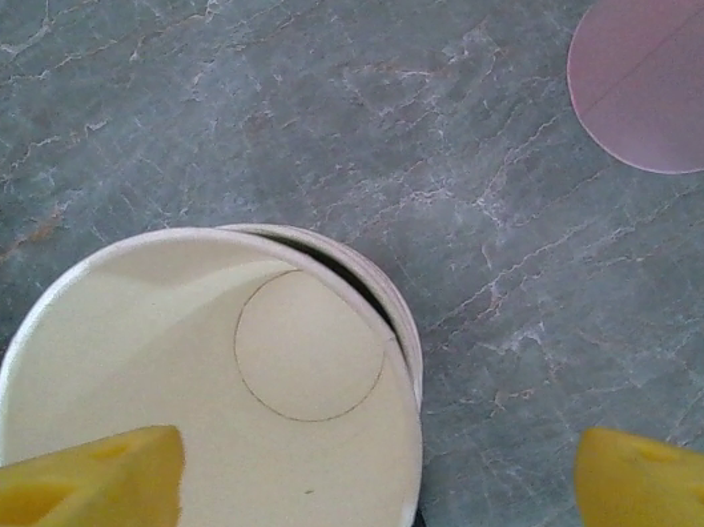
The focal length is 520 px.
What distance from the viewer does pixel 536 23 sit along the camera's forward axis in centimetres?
26.4

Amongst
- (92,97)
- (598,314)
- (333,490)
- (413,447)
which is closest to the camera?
(413,447)

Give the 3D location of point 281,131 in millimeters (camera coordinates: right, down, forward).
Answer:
(-38, -71, 281)

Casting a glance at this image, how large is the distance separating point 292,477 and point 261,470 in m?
0.011

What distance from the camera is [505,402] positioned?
26.7 centimetres

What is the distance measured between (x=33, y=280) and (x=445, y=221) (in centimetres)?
23.0

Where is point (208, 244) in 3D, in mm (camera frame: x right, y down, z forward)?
(-31, -4, 113)

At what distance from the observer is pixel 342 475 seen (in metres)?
0.164

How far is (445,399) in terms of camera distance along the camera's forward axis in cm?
27.1

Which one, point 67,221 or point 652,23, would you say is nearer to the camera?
point 652,23

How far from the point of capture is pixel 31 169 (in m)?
0.298

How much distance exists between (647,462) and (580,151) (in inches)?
8.65

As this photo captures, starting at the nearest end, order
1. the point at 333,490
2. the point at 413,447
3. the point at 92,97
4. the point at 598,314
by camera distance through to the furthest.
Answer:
the point at 413,447, the point at 333,490, the point at 598,314, the point at 92,97

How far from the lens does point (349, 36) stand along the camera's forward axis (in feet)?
0.906

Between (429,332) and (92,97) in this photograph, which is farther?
(92,97)

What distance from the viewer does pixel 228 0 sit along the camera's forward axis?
28.4 cm

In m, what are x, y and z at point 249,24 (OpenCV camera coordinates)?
(-0.055, -0.130, 0.283)

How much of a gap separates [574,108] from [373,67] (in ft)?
0.352

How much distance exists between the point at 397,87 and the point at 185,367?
17.9 centimetres

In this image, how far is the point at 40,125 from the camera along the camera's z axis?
29.8 centimetres

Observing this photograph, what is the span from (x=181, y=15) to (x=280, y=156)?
0.316 ft

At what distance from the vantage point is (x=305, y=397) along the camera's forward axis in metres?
0.205

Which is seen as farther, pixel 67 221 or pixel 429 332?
pixel 67 221
